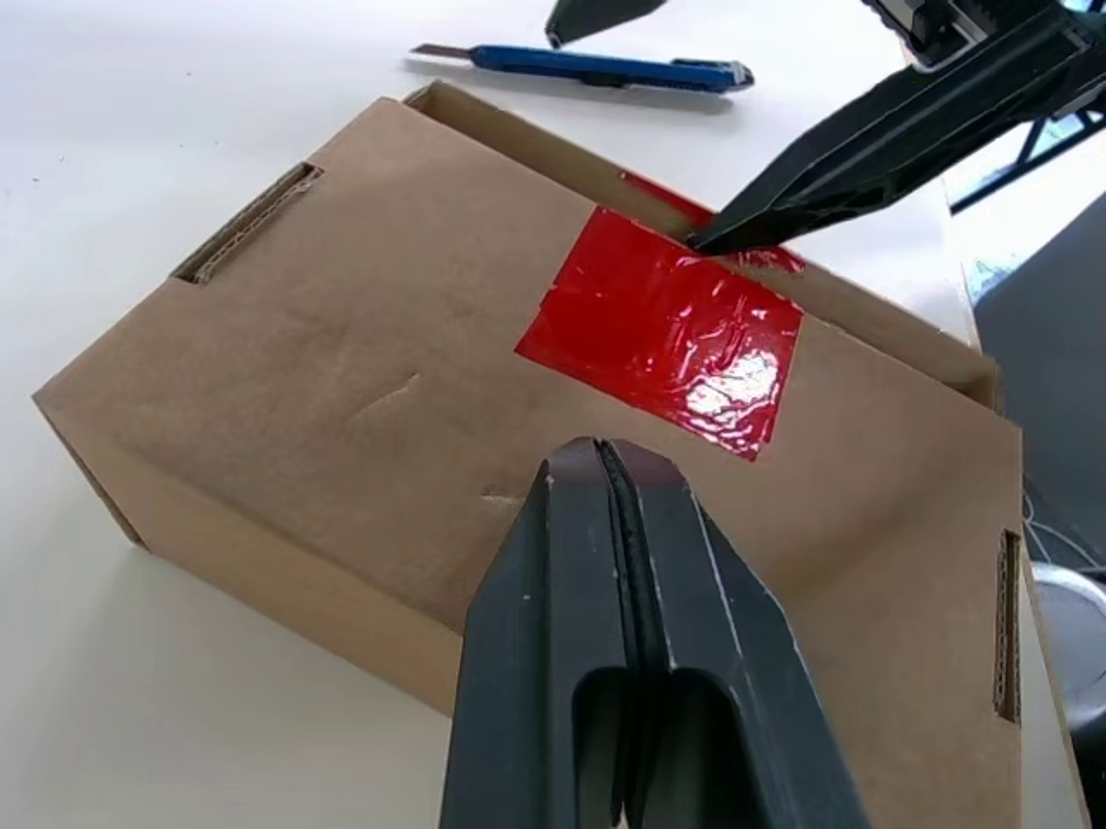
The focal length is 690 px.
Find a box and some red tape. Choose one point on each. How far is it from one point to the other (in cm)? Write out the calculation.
Box: pixel (320, 422), depth ~ 9.9 cm
Red tape: pixel (647, 320), depth ~ 12.7 cm
Offset in the image plane ~ 5.5 cm
Depth offset = 12.7 - 9.9 = 2.8 cm
Distance = sqrt(offset in the image plane**2 + depth offset**2) = sqrt(5.5**2 + 2.8**2) = 6.2 cm
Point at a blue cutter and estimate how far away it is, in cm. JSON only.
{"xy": [697, 76], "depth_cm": 27.4}
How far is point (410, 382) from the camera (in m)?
0.106
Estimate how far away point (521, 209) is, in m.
0.134
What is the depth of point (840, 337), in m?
0.135
